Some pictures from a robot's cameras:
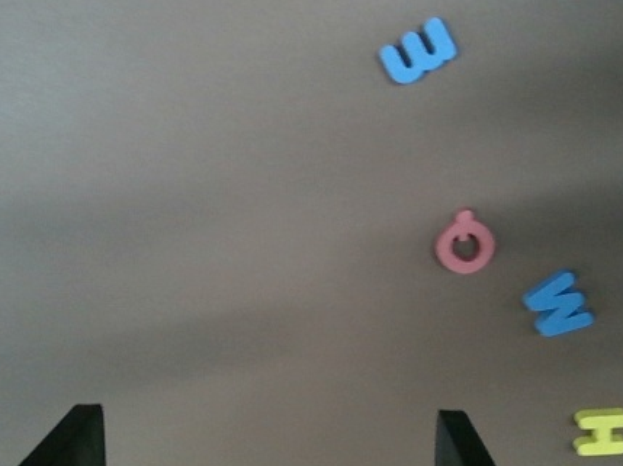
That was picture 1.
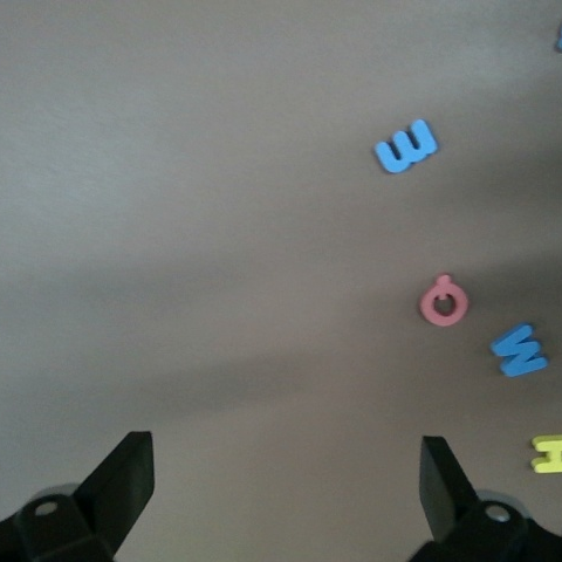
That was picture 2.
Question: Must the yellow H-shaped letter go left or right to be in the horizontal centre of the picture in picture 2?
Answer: Left

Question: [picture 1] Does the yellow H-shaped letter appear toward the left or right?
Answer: Right

